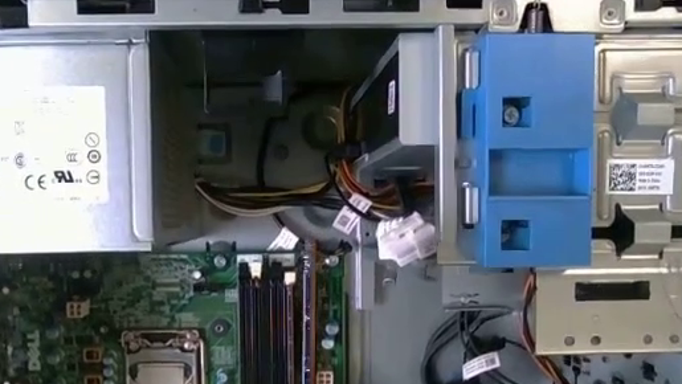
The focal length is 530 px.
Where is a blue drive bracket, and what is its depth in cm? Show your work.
Pixel: (526, 147)
Endpoints: (524, 266), (528, 33)
Apparent size = √((528 − 524)² + (266 − 33)²) = 233 px
Real size ≈ 8.1 cm
Distance = focal length × real size / apparent size = 530 × 8.1 / 233 = 18.4 cm
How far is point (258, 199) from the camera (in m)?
0.33
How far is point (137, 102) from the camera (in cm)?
19.2
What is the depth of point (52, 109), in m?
0.19
